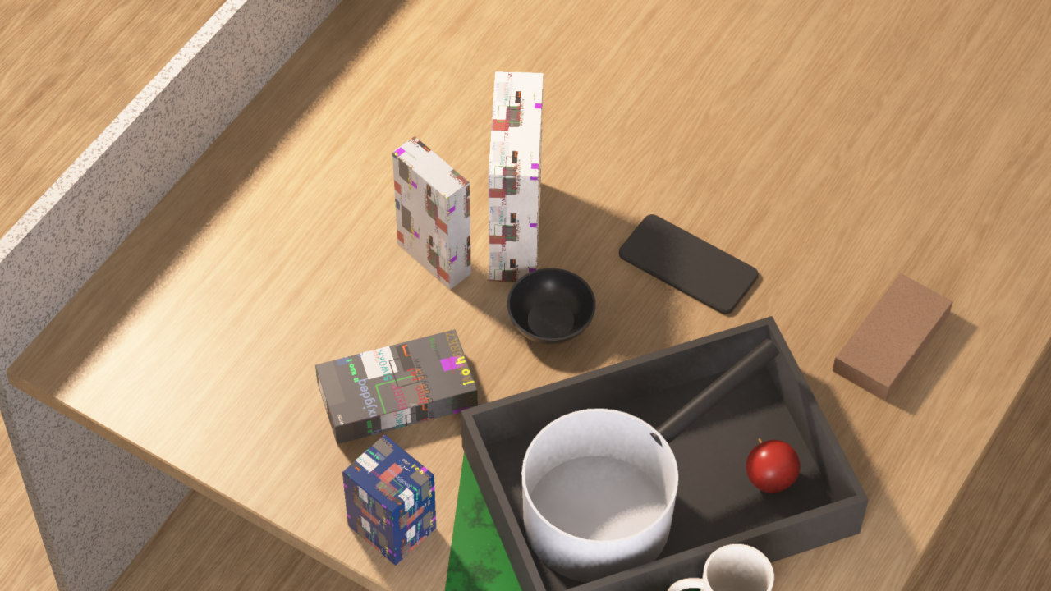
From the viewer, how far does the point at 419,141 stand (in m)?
2.680

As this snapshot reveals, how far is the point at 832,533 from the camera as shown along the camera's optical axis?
101.08 inches

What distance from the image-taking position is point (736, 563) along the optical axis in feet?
8.205

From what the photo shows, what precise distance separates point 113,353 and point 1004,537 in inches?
52.56

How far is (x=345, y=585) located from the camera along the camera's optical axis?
325.2cm

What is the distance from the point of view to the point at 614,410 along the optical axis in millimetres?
2679

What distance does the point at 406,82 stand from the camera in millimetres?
2967

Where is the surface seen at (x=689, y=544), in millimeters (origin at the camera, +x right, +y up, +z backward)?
(182, -277, -2578)

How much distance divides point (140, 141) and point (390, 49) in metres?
0.404

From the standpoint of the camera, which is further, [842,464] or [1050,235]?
[1050,235]

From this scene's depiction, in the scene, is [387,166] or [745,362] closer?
[745,362]

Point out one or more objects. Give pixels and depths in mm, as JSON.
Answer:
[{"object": "box", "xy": [515, 175], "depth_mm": 2618}]

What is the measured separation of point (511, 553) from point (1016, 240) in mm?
763

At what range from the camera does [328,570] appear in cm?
326.6

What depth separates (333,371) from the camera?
8.742 ft

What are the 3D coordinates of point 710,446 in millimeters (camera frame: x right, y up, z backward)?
(212, -172, -2652)

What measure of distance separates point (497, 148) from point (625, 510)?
0.436 m
